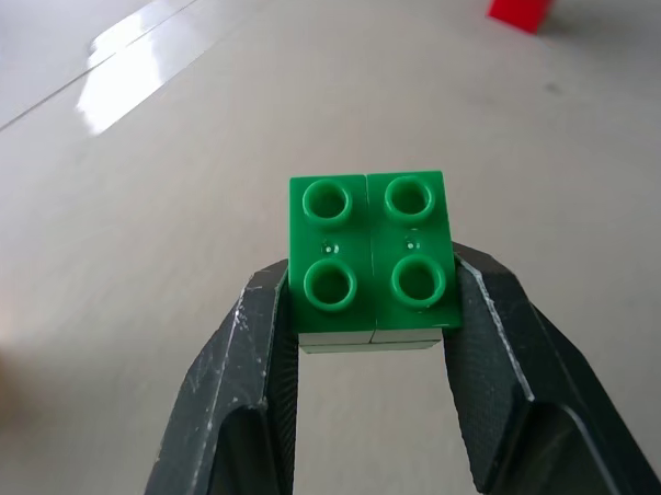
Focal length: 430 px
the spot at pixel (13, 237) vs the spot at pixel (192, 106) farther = spot at pixel (192, 106)
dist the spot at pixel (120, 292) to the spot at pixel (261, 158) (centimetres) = 8.5
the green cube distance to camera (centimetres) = 8.6
